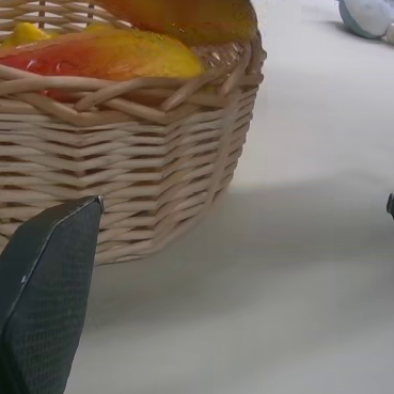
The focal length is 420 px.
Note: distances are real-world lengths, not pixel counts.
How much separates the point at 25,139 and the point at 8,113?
12mm

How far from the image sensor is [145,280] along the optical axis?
0.20 meters

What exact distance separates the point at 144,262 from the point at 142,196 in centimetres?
4.1

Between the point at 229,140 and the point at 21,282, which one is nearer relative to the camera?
the point at 21,282

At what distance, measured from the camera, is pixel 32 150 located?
0.16 metres

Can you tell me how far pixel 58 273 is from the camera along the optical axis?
7.3 centimetres

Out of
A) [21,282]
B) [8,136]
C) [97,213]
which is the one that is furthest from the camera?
[8,136]

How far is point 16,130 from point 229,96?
0.278 feet

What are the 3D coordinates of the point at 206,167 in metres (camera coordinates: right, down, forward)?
(0.004, -0.013, 0.191)

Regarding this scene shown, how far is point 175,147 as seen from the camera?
172 millimetres

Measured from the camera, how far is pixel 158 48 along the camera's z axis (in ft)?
0.57

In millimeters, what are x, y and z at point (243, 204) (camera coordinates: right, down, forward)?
(28, 4, 255)

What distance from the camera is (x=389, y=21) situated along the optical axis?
56.6 centimetres

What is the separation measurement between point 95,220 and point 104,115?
66 mm

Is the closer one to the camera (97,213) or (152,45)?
(97,213)

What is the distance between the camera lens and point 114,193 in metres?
0.18

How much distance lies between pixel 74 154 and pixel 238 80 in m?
0.08

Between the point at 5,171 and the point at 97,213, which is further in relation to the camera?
the point at 5,171

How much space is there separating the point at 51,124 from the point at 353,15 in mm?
562

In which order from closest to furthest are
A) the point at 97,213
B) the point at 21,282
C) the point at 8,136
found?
1. the point at 21,282
2. the point at 97,213
3. the point at 8,136

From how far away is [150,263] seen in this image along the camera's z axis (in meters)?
0.21

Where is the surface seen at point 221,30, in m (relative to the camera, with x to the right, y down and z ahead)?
(0.012, -0.082, 0.202)

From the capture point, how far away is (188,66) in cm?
17.5
